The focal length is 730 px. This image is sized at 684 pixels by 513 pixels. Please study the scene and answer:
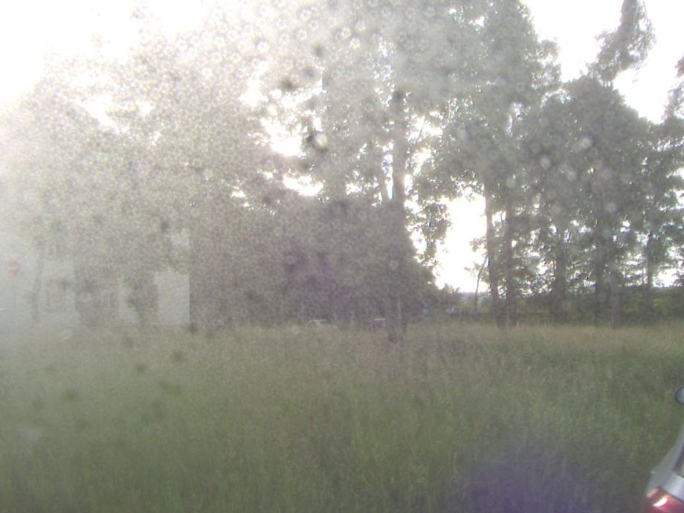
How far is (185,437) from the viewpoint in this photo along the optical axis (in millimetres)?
4931

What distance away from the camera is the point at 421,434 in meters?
4.79

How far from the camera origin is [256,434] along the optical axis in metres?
5.10

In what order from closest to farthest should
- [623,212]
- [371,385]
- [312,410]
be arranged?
[371,385], [312,410], [623,212]

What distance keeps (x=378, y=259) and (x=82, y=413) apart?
1846cm

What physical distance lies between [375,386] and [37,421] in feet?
8.98

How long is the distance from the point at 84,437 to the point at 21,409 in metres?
1.00

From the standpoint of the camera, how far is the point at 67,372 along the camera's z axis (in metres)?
6.42

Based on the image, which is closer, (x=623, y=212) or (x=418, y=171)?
(x=418, y=171)

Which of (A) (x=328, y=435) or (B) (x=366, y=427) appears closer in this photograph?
(B) (x=366, y=427)

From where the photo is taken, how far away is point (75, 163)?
1791 centimetres

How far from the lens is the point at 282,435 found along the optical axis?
497 centimetres

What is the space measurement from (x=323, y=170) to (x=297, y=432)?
18.4 m

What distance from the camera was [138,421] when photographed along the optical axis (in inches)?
201

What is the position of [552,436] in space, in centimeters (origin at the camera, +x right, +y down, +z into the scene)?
(130, 107, 437)

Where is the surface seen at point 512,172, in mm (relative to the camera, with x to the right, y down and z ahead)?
(4834, -2266, 20524)

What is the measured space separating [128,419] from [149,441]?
0.60m

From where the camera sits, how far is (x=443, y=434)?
4770 millimetres

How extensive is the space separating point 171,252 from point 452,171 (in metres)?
11.3

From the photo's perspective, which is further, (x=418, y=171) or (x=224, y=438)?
(x=418, y=171)

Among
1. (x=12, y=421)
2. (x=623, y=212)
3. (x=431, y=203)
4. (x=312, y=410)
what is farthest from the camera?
(x=623, y=212)

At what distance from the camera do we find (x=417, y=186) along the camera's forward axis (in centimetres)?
2120

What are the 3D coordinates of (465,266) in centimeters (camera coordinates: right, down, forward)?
(874, 65, 5110)
